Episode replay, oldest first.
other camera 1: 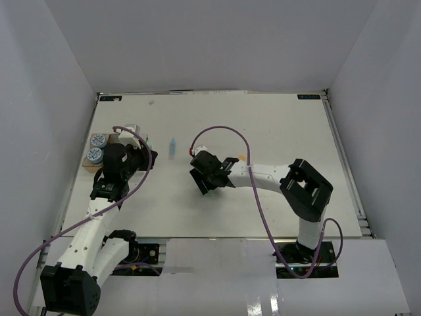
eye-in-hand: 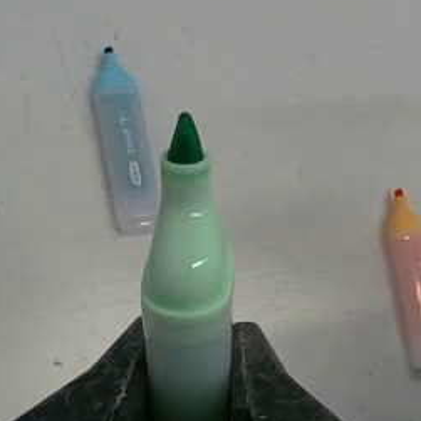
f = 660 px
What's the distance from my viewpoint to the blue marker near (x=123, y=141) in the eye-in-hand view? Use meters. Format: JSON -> {"estimate_m": 0.338}
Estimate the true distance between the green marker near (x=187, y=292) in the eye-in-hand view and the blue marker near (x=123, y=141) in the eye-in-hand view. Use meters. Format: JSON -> {"estimate_m": 0.252}
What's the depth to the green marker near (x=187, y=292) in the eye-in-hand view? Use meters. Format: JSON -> {"estimate_m": 0.099}
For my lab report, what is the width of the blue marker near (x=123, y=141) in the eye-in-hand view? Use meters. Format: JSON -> {"estimate_m": 0.025}
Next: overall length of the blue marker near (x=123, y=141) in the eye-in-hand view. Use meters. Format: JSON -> {"estimate_m": 0.104}
